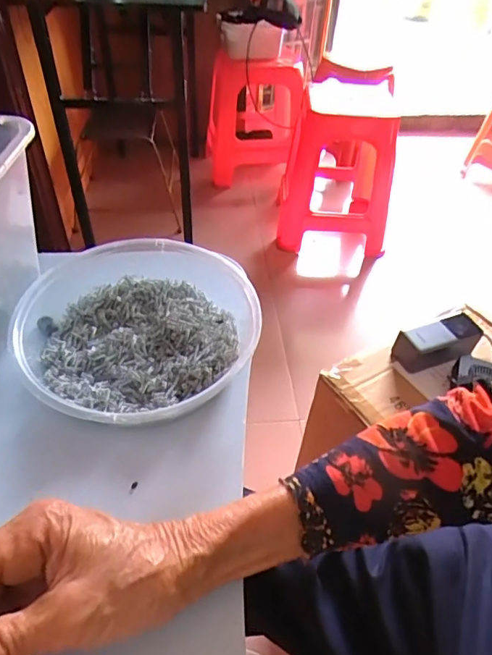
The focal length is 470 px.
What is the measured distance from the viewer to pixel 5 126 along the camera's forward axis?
364mm

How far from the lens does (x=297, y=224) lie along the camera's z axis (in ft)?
5.381

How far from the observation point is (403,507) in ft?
0.939

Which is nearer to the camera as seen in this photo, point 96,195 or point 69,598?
point 69,598

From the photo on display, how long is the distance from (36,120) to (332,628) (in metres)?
1.453

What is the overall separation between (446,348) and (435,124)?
2177 millimetres

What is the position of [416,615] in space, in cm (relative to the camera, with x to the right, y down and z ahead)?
(14.2, 24.1, 39.0)

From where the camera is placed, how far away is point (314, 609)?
0.423 meters

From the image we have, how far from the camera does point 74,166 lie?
1.492 metres

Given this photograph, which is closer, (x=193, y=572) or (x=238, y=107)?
(x=193, y=572)

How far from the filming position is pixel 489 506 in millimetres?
294

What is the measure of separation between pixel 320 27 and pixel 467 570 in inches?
90.73

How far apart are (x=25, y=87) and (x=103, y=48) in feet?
1.923

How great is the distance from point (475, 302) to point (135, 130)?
5.647ft

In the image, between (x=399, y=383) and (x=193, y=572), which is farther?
(x=399, y=383)

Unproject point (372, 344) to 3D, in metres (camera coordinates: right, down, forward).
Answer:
(0.479, 0.066, 1.767)

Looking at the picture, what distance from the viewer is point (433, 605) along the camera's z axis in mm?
391

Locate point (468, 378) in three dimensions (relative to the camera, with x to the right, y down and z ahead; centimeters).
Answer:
(31.8, 7.3, 66.8)

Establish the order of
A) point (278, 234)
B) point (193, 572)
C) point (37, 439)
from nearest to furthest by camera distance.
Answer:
point (193, 572) < point (37, 439) < point (278, 234)

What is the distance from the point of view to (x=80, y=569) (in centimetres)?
21.2

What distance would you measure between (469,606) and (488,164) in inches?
85.21

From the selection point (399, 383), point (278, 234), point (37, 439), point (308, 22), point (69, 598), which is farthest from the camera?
point (308, 22)

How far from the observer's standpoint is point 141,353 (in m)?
0.376
